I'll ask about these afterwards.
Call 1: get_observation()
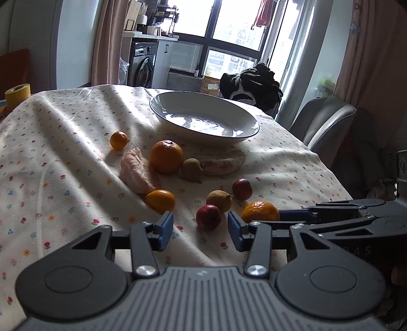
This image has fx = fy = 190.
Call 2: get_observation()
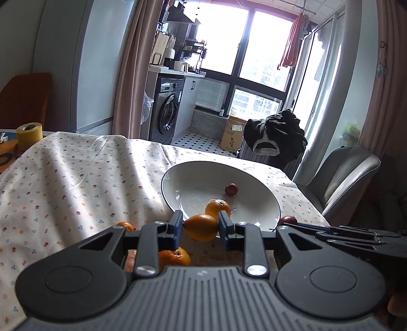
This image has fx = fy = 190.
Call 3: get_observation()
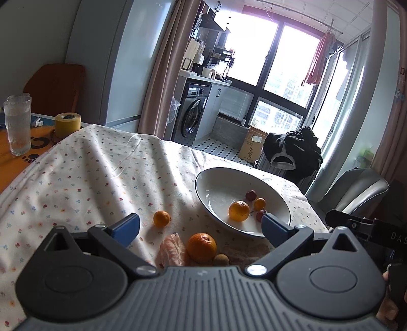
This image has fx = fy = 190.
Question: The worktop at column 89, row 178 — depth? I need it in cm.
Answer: 31.2

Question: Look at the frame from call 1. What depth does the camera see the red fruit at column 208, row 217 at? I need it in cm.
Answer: 17.2

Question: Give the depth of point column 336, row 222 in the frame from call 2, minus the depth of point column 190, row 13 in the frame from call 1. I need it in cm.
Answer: -120.2

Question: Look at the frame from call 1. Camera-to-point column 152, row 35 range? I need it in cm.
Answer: 148.9

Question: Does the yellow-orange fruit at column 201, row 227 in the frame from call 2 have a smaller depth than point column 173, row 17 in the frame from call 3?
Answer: yes

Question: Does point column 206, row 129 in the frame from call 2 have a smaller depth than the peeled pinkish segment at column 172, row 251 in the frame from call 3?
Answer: no

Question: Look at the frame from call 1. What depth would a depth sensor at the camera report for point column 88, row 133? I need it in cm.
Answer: 26.3

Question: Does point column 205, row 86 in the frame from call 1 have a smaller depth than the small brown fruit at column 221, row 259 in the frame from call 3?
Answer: no

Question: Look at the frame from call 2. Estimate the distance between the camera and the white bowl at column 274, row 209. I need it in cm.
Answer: 30.7

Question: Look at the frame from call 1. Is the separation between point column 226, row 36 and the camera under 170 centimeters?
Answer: no

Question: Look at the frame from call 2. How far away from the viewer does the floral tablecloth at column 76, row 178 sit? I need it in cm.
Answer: 29.4

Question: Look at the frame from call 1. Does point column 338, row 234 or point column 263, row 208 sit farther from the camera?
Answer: point column 263, row 208

